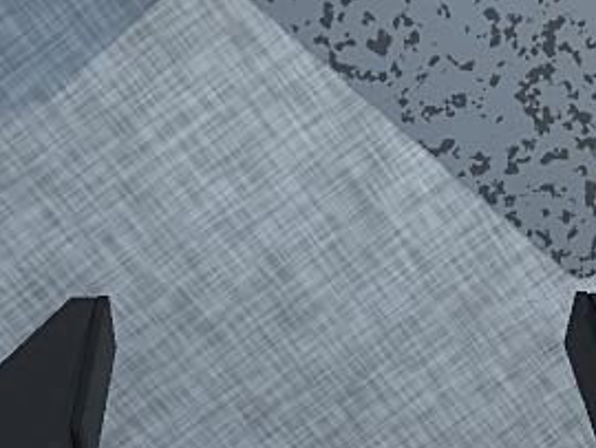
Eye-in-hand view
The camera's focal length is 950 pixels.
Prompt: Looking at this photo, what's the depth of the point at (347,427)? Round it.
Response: Looks like 68 cm.

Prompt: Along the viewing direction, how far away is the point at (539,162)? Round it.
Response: Looks like 64 cm.

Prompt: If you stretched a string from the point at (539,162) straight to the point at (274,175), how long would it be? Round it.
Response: I get 18 cm.

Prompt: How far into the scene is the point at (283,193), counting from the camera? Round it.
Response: Looks like 62 cm.

